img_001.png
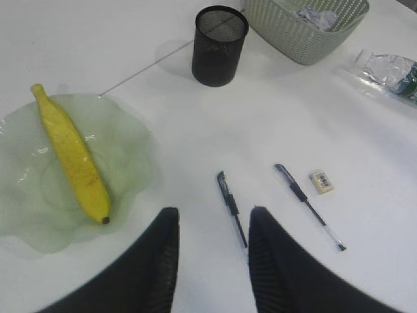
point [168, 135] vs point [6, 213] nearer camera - Point [6, 213].
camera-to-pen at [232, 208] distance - 17.7 inches.
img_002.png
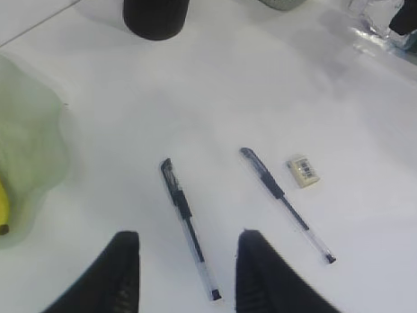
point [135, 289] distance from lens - 4.4 inches.
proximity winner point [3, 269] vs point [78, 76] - Point [3, 269].
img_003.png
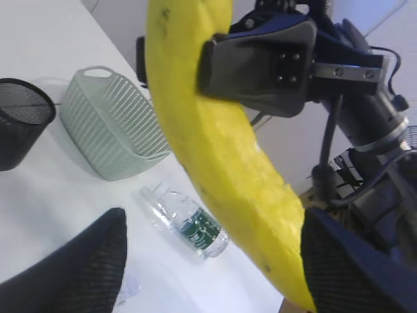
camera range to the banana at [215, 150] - 7.3 inches.
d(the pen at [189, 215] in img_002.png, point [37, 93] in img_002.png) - 7.6 inches.
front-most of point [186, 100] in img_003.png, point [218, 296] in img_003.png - Point [186, 100] in img_003.png.
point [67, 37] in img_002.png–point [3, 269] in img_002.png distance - 10.8 inches.
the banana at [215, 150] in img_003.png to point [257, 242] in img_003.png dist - 2.6 inches.
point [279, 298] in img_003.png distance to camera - 28.1 inches.
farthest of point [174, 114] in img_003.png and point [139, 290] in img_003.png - Point [139, 290] in img_003.png.
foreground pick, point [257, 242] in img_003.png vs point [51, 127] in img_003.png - Point [257, 242] in img_003.png.
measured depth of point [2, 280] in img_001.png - 15.1 inches.
